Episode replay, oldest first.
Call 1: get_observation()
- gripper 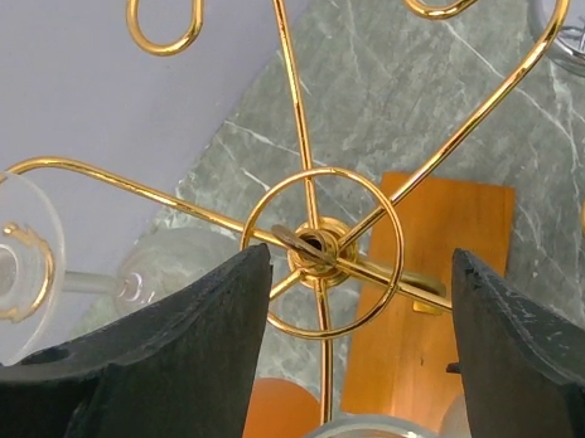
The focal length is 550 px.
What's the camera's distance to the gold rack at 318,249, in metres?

0.181

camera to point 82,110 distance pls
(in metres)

0.456

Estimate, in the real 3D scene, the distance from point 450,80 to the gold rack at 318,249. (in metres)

0.387

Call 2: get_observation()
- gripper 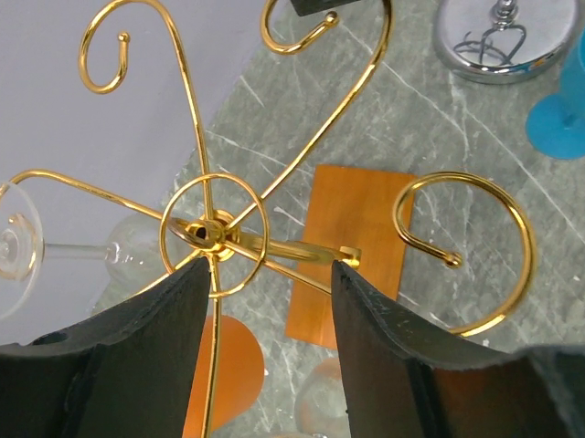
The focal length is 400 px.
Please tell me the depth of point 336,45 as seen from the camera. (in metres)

0.522

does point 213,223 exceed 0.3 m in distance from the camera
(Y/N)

N

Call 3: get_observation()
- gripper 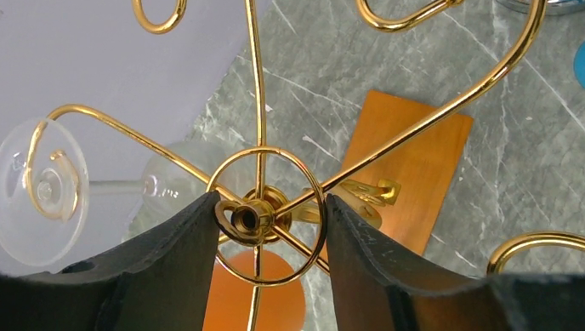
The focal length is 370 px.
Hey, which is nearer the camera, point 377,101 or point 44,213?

point 44,213

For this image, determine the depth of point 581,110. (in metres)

0.374

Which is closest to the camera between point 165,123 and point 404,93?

point 404,93

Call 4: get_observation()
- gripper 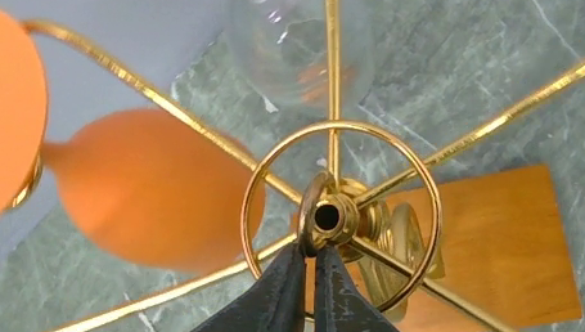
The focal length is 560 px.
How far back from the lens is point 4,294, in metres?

0.568

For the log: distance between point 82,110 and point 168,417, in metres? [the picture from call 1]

0.415

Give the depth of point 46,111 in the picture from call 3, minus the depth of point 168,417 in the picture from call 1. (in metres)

0.295

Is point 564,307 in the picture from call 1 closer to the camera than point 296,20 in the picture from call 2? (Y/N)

Y

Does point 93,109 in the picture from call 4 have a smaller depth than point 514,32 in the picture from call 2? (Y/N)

N

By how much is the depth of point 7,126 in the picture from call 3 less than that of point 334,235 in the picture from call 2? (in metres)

0.110

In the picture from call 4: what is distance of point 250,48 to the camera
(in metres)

0.518

